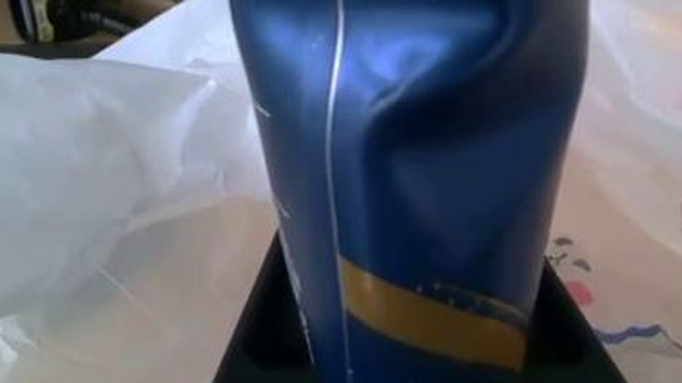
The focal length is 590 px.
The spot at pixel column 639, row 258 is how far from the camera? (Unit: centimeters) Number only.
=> 19.9
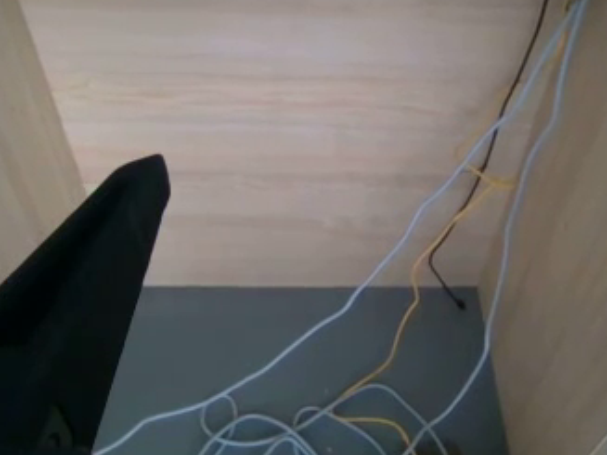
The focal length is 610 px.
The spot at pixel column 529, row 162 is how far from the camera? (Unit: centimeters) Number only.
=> 97.4
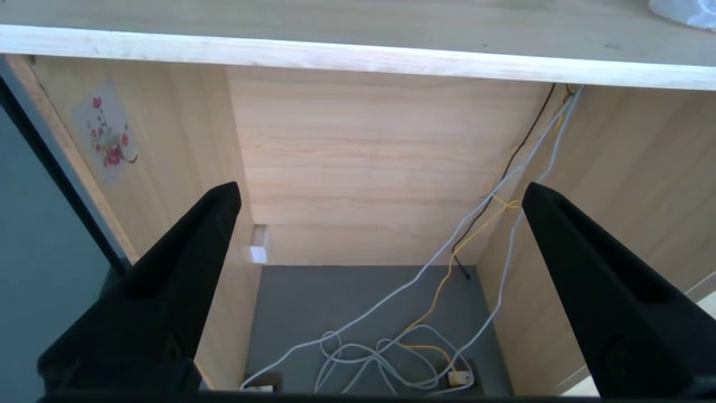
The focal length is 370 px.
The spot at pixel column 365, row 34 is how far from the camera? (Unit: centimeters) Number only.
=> 25.2
